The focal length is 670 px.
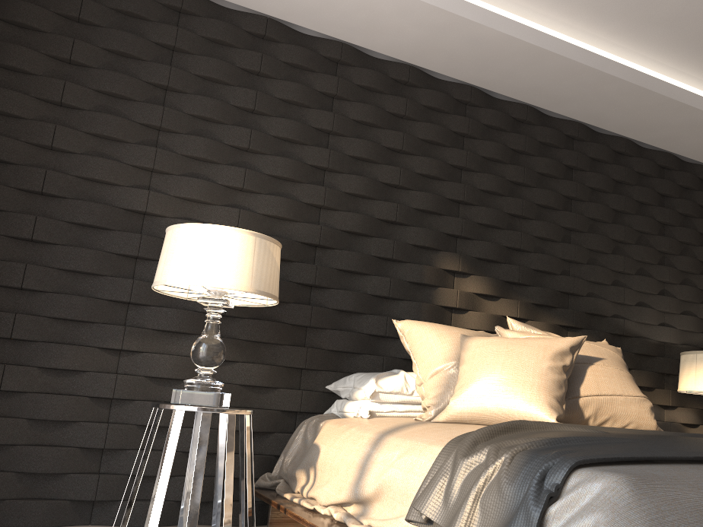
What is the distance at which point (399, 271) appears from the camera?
11.4 feet

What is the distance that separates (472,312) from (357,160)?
103 cm

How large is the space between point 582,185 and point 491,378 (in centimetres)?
206

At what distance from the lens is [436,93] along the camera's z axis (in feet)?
12.1

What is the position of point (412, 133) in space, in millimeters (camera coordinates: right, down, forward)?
(336, -711, 3633)

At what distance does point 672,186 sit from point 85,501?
3858 mm

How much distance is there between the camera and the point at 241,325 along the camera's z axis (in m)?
3.12

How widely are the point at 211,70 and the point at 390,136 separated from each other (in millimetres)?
955

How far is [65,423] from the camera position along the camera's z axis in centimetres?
281

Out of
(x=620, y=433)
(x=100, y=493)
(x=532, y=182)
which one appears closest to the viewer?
(x=620, y=433)

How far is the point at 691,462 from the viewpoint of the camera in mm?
1534

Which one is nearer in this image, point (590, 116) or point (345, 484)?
point (345, 484)

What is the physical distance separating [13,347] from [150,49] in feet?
4.65

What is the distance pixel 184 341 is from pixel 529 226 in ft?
6.66

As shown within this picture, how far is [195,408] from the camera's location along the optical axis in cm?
234

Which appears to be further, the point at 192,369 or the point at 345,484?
the point at 192,369

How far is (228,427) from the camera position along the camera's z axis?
2.38 m

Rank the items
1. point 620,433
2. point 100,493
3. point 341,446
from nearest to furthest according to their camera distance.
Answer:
point 620,433 → point 341,446 → point 100,493

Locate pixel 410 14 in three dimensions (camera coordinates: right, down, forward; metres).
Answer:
(0.29, -1.20, 3.19)

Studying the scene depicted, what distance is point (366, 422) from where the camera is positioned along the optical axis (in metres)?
2.68

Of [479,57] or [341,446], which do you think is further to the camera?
[479,57]

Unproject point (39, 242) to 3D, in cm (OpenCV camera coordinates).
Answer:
(-127, -8, 288)

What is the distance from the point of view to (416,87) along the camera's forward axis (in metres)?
3.69
